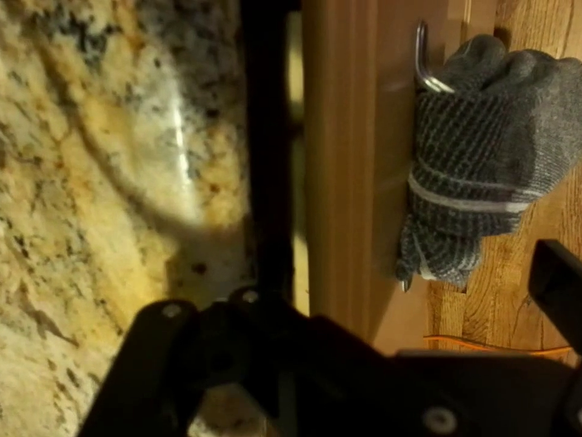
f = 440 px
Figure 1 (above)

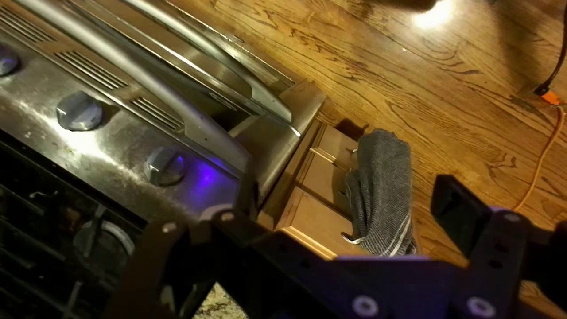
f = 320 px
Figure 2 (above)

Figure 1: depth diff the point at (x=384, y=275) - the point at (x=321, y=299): 3.8 cm
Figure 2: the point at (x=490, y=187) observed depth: 121.3 cm
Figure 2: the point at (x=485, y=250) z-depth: 9.1 cm
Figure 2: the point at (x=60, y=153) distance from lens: 39.7 cm
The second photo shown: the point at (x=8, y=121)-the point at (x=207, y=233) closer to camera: the point at (x=207, y=233)
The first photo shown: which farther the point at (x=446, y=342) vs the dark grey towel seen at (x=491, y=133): the point at (x=446, y=342)
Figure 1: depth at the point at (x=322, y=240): 15.2 cm
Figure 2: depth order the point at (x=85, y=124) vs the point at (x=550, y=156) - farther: the point at (x=550, y=156)
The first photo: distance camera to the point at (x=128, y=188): 12.5 cm
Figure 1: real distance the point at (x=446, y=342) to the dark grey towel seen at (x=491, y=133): 103.5 cm
